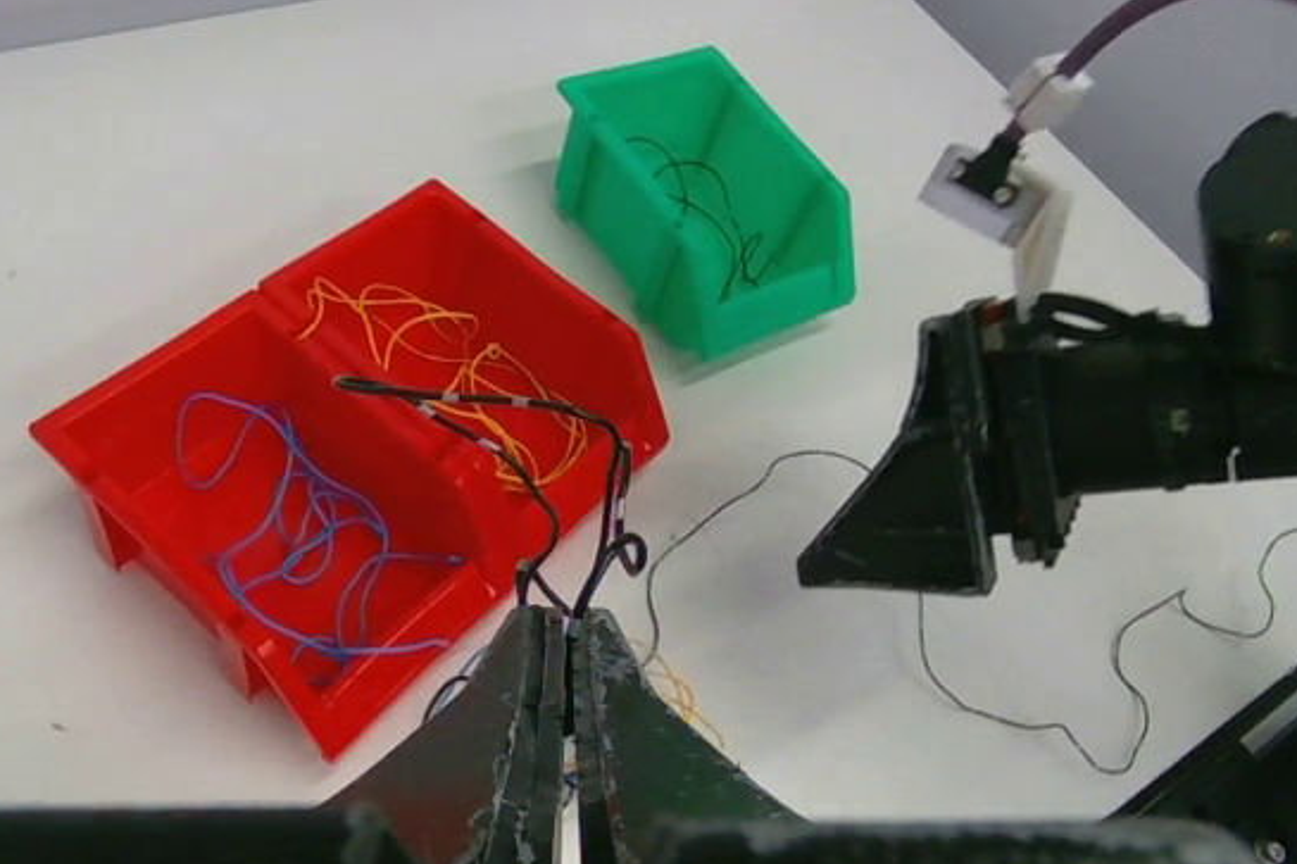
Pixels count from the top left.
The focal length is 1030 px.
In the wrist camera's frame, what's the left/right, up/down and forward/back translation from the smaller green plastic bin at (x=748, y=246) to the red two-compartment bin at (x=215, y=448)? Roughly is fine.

Left 29 cm / down 14 cm / back 16 cm.

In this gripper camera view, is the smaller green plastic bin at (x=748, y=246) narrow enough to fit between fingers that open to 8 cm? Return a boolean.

False

